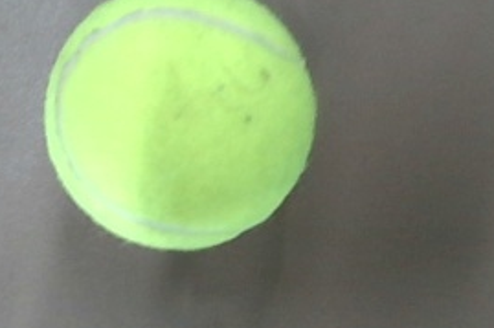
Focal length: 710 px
Estimate the distance between the camera and the ball. Answer in centimeters.
16.0 centimetres
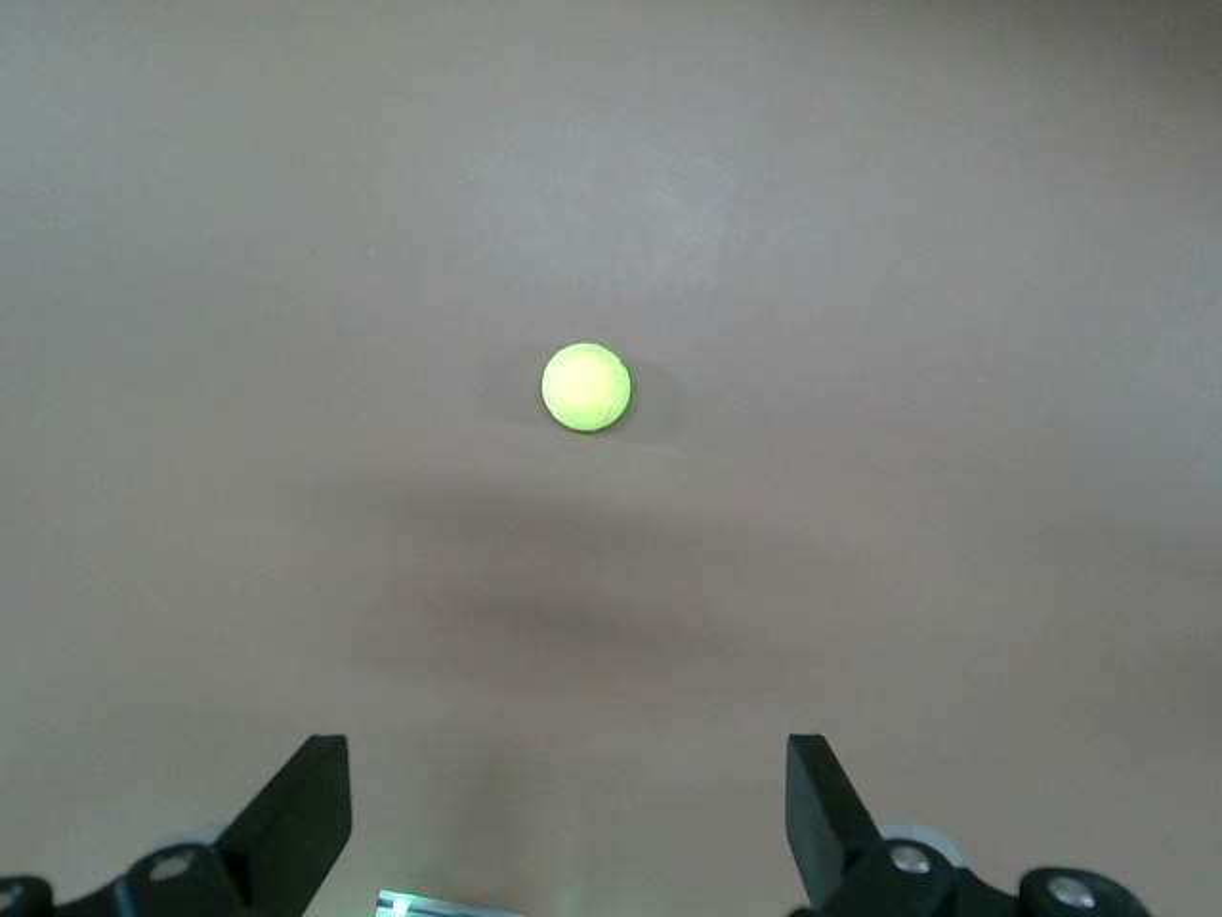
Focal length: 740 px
Estimate the distance between the camera and the ball. Answer in centimeters.
54.7 centimetres
